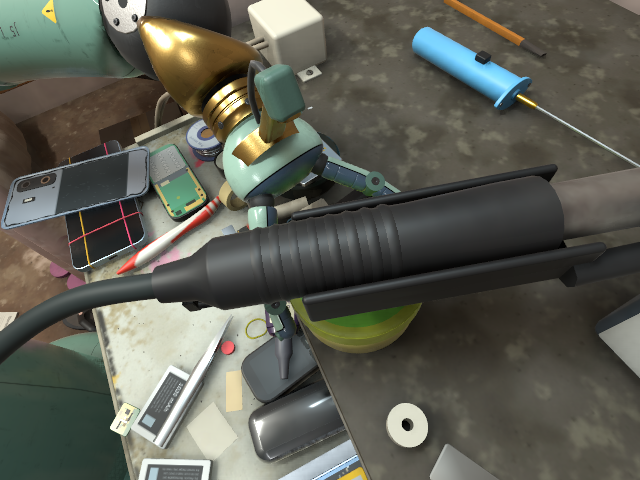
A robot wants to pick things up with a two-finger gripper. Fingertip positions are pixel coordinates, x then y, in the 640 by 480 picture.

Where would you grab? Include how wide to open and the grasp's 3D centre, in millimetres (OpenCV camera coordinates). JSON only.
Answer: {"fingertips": [[383, 388], [429, 468]], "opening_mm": 43, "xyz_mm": [45, 99, 198]}

